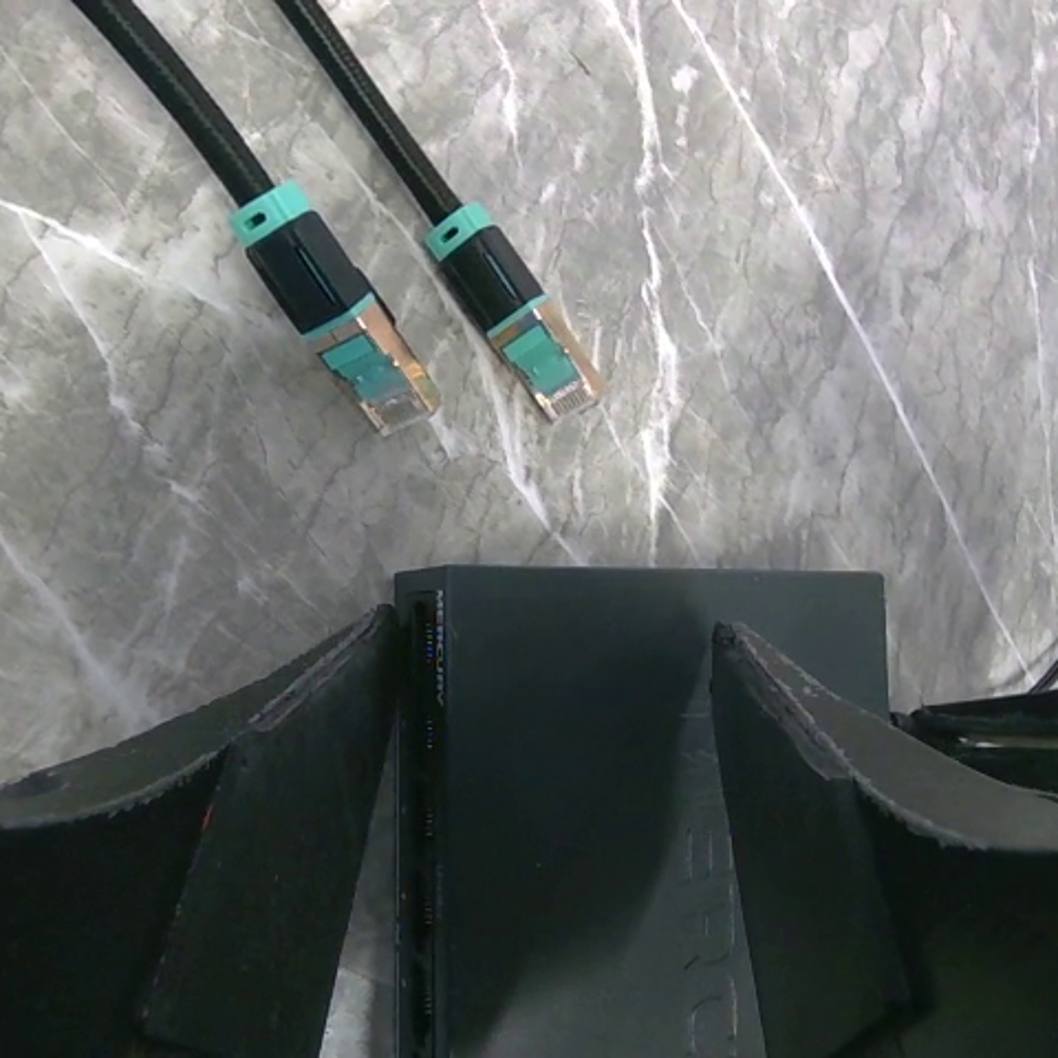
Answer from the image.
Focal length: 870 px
(1) What's the grasp width for the connector at (x=331, y=303) (millimetres)? Just the number.
Solution: 14
(2) What's the range from the camera to the connector at (x=331, y=303) (millimetres)? Just the number.
Solution: 137
(3) Quick question, how long is the connector at (x=331, y=303) (millimetres)? Just the number.
Solution: 42
